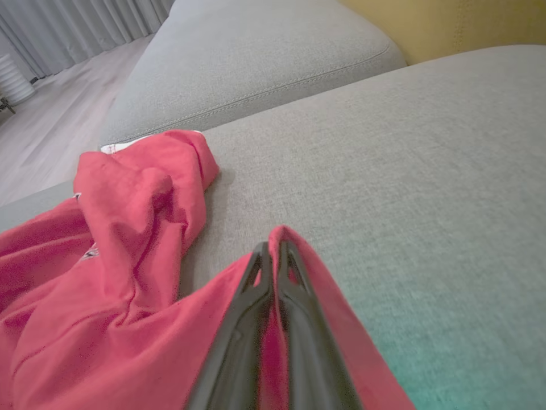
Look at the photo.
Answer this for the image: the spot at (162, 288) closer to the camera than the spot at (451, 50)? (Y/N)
Y.
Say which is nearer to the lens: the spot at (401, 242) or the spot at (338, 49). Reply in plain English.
Going with the spot at (401, 242).
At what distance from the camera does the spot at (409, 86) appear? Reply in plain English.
It's roughly 27.3 cm from the lens.
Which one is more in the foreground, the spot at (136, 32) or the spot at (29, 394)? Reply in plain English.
Looks like the spot at (29, 394).
